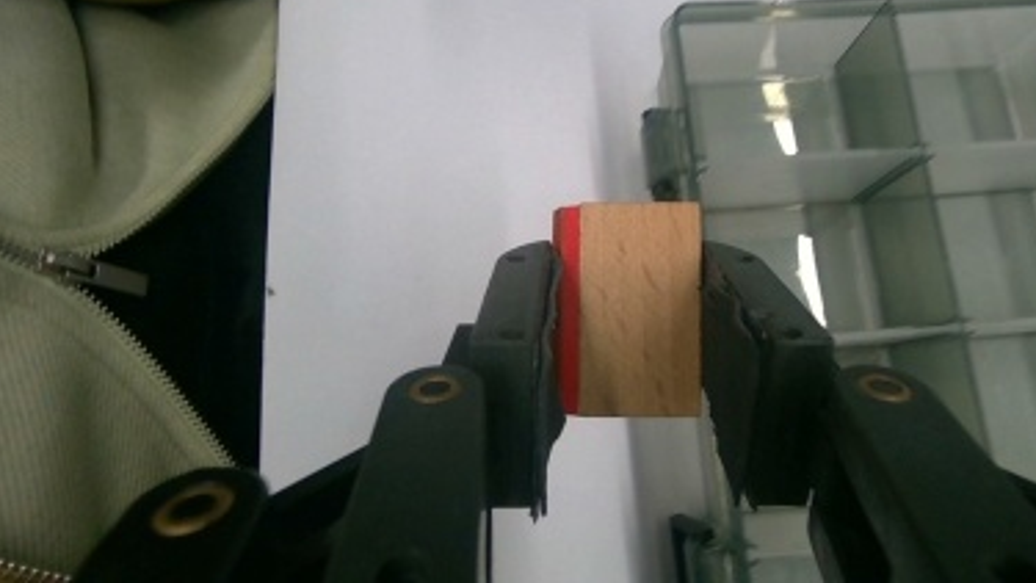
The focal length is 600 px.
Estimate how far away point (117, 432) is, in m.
0.19
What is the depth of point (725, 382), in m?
0.08
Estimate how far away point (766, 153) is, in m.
0.21
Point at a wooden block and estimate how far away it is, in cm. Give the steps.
Location: (625, 244)
Endpoints: (628, 205), (628, 415)
Size in pixels = 415 - 205 = 210 px
True size ≈ 3.0 cm
Distance from the camera = focal length · true size / size in pixels = 600 · 3.0 / 210 = 8.6 cm
